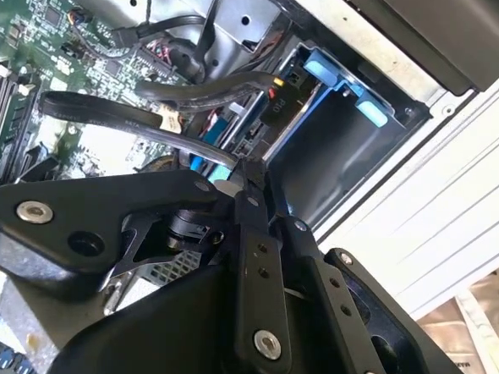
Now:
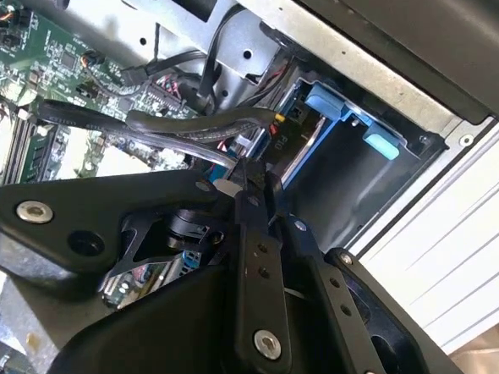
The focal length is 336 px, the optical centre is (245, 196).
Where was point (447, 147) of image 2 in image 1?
[431, 116]
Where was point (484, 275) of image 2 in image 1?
[447, 251]
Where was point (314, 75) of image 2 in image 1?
[311, 43]
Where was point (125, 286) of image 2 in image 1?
hidden
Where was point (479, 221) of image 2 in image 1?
[447, 200]
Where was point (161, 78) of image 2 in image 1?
[152, 42]
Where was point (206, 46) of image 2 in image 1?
[205, 8]
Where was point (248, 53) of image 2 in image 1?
[246, 19]
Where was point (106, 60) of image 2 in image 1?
[94, 19]
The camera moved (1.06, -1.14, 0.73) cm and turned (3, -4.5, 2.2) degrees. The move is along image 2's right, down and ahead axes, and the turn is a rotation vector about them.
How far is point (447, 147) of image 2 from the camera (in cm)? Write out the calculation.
Match in image 1: (431, 116)
Lens distortion: small
Corrected for the turn = (431, 116) rotated by (-3, 4.5, -2.2) degrees = (462, 123)
Disparity in y = 123 − 147 = -24 px
Pixels from centre = 123 − 196 = -73 px
Depth = (focal length × move down − pixels from centre × move ahead) / disparity = (336 × (-1.14) − (-73) × 0.73) / (-24) = (-383.04 − (-53.29)) / (-24) = -329.75 / (-24) = 13.7 cm
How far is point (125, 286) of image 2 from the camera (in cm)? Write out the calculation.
Match in image 1: hidden, so can't triangulate
Estimated depth ≈ 39.3 cm
